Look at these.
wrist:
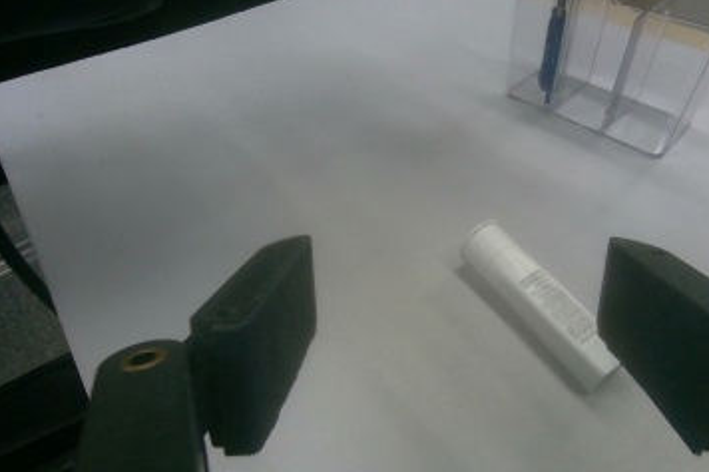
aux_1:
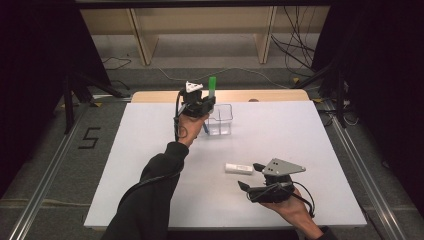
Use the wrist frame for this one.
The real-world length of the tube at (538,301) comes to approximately 87 millimetres.
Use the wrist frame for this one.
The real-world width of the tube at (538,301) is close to 23 millimetres.
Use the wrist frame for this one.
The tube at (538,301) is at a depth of 191 millimetres.
